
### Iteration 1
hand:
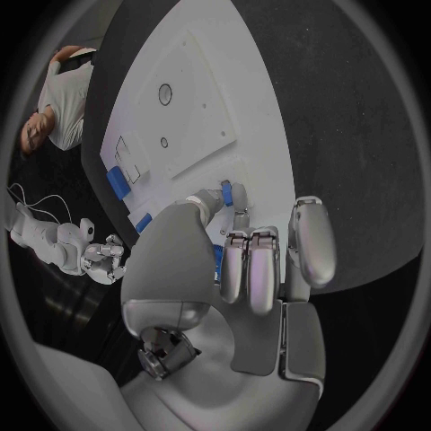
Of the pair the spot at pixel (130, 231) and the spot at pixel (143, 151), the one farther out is the spot at pixel (130, 231).
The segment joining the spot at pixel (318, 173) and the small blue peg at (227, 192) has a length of 11.0 cm.
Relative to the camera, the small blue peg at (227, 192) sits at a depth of 13.5 cm.

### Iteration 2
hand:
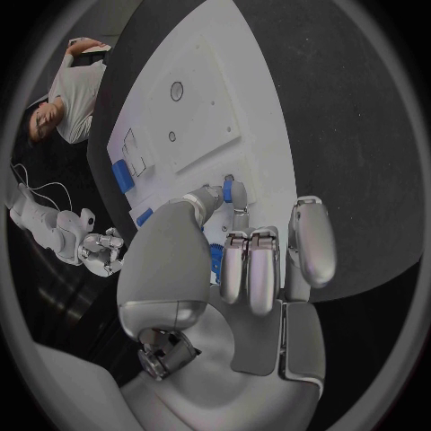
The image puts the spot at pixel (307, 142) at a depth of 10.5 cm.
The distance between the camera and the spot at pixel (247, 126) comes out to 12.1 cm.

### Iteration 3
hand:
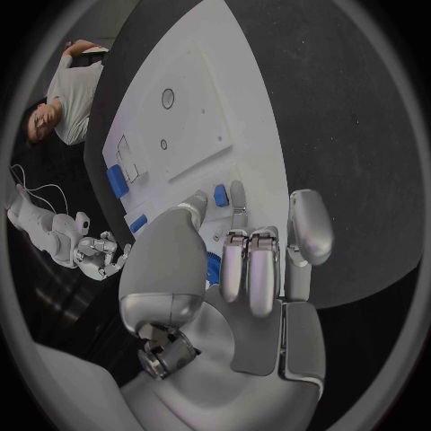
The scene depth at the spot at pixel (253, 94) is 9.6 cm.
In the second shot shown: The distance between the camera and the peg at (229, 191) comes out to 13.0 cm.
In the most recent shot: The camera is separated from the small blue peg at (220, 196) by 13.5 cm.

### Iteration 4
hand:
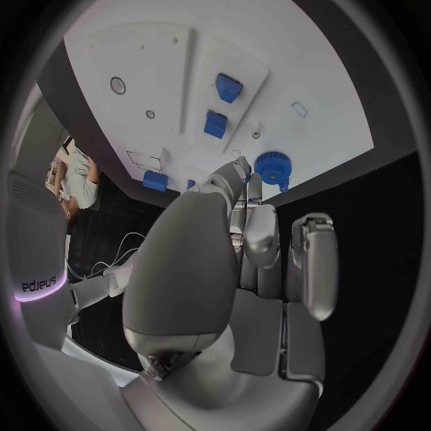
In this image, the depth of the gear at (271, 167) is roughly 16.3 cm.
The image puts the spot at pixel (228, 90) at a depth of 7.6 cm.
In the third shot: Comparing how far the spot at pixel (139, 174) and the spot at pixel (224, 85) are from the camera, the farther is the spot at pixel (139, 174).
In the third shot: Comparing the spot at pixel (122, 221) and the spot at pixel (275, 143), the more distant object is the spot at pixel (122, 221).
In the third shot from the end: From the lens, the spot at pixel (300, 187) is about 12.8 cm away.
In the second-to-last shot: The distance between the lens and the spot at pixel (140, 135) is 16.8 cm.
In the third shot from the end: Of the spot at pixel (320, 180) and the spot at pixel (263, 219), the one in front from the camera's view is the spot at pixel (320, 180).
